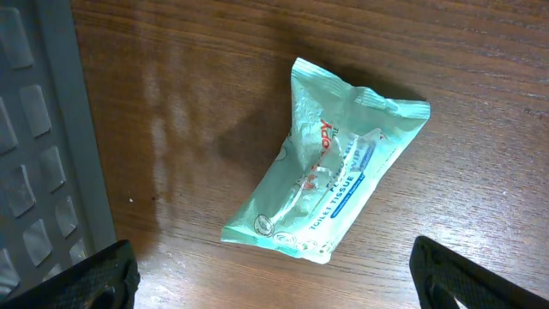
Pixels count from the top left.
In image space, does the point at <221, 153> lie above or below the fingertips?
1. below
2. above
2.
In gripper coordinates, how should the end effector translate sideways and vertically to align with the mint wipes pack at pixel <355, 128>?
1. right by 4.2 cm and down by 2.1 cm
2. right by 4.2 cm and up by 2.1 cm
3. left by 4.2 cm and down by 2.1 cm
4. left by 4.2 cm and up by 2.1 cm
2.
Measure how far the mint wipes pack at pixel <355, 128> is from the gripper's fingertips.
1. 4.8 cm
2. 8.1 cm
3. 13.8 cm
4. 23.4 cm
2.
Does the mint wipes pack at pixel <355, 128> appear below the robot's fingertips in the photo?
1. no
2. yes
1.
